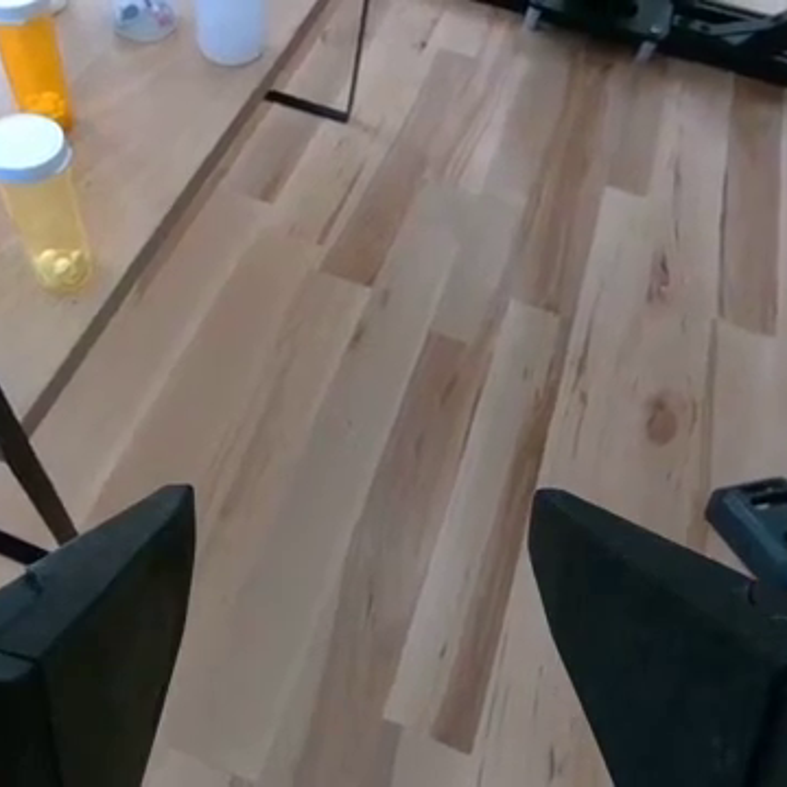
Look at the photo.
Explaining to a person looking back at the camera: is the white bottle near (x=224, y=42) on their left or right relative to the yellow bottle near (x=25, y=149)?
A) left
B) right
A)

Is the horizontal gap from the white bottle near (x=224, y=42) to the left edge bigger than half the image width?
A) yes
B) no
B)

